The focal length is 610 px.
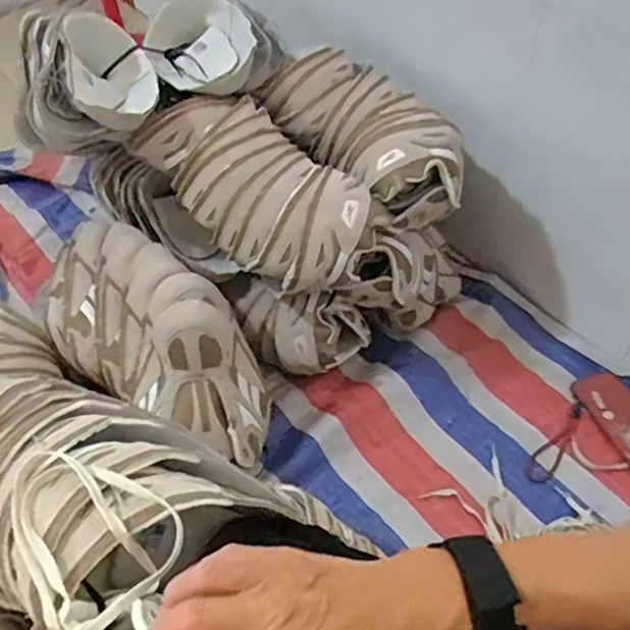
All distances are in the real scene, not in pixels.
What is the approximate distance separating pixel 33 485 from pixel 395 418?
0.523 m

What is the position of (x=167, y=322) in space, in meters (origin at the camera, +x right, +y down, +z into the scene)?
(-0.176, 0.009, 0.730)

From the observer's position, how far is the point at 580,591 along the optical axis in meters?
0.310

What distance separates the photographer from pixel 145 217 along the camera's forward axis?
91.2 cm

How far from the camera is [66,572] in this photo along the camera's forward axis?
0.400m

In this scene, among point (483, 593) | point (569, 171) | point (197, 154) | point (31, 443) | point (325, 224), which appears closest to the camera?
point (483, 593)

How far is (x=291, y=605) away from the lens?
1.028 ft

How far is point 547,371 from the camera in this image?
919 mm

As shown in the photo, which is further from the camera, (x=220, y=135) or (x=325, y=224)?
(x=220, y=135)

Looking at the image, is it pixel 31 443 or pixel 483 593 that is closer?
pixel 483 593

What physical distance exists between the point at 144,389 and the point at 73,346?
13.5 centimetres

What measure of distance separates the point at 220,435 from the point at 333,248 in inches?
10.38

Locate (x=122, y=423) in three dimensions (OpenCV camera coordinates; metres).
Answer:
(-0.153, 0.086, 0.486)

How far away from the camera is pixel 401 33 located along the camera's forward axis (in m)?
1.072

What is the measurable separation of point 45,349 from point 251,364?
0.291 metres

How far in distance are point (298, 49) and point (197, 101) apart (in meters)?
0.580

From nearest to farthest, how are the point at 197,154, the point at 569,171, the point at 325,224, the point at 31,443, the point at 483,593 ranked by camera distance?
the point at 483,593
the point at 31,443
the point at 325,224
the point at 197,154
the point at 569,171

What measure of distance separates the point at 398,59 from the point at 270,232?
0.579 metres

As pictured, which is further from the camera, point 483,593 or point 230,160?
point 230,160

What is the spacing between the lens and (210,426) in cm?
73.7

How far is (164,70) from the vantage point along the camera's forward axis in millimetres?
931

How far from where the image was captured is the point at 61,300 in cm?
84.1

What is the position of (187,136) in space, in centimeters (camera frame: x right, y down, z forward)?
(-17.1, -23.9, 81.6)
